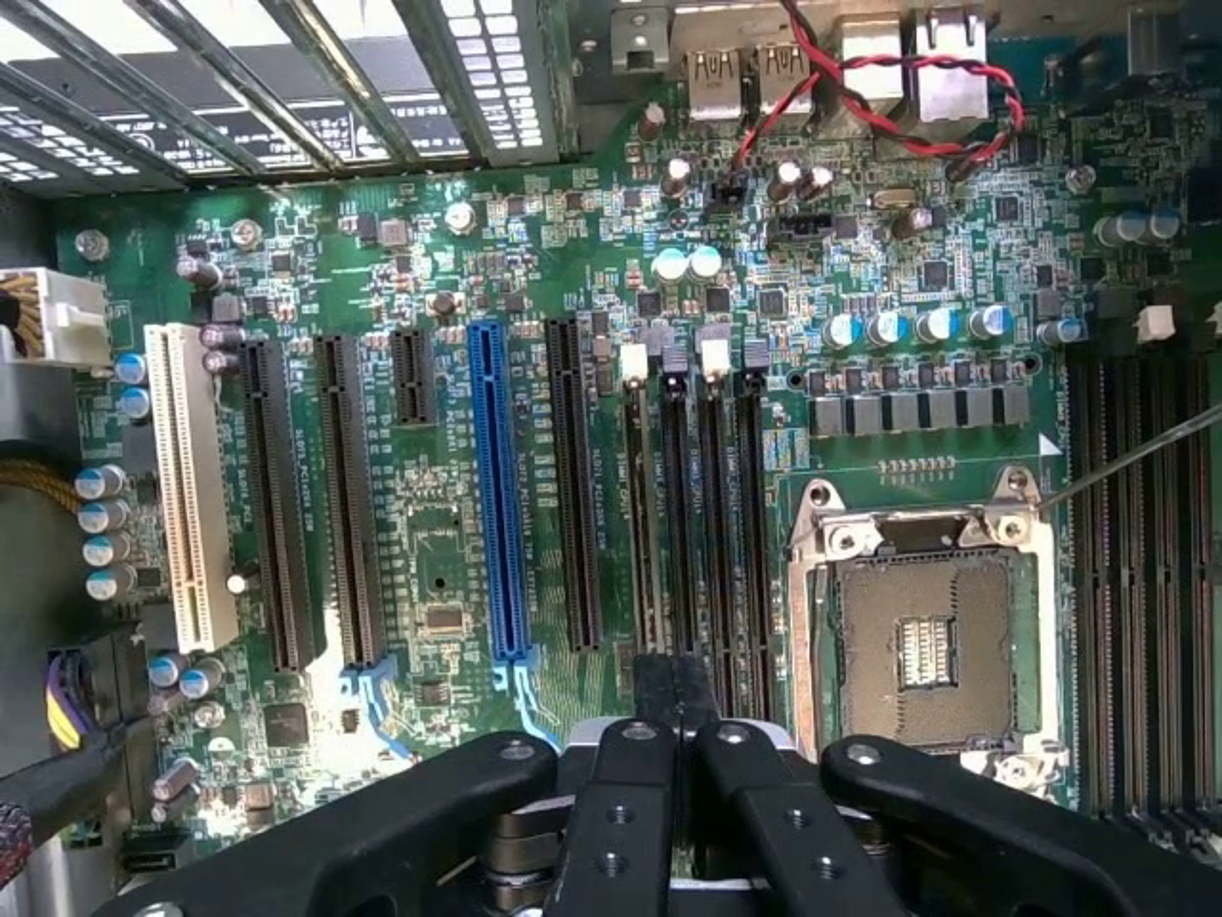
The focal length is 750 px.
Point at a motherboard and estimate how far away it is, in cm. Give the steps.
Location: (468, 440)
Edge pixels: (125, 472), (1074, 422)
Size in the image = √((1074 - 125)² + (472 - 422)²) = 950 px
Real size ≈ 26.6 cm
Distance = focal length × real size / size in the image = 750 × 26.6 / 950 = 21.0 cm
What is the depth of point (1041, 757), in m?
0.21
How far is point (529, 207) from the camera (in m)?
0.21
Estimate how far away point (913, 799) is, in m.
0.10
